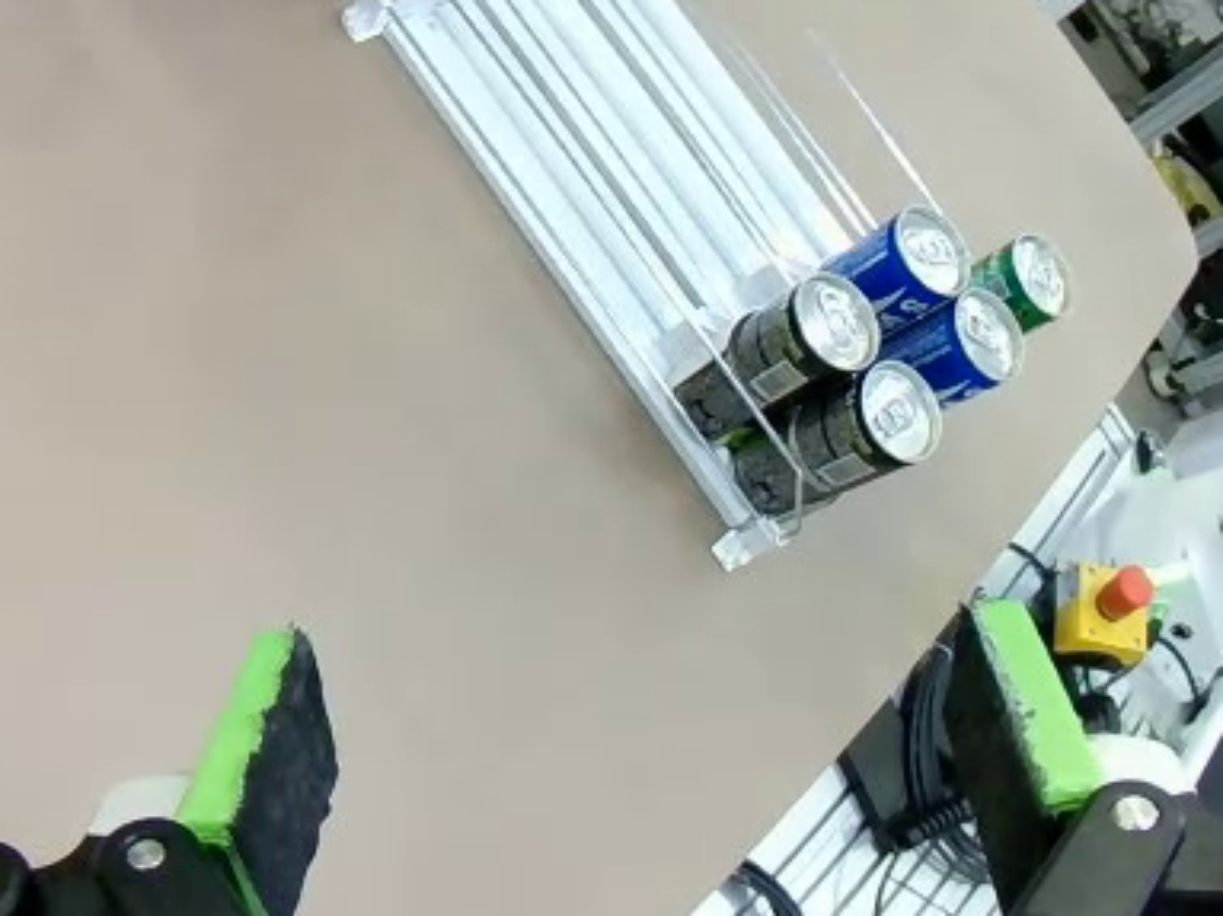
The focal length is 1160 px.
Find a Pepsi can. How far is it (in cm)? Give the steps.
Pixel: (959, 349)
Opposite edges: (934, 314), (980, 391)
Span in pixels = sqrt((980 - 934)^2 + (391 - 314)^2) = 90 px
Real span ≈ 4.7 cm
Depth = focal length * real span / span in pixels = 1160 * 4.7 / 90 = 60.6 cm
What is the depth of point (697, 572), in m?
0.609
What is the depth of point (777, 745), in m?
0.590
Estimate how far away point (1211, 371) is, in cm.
236.1
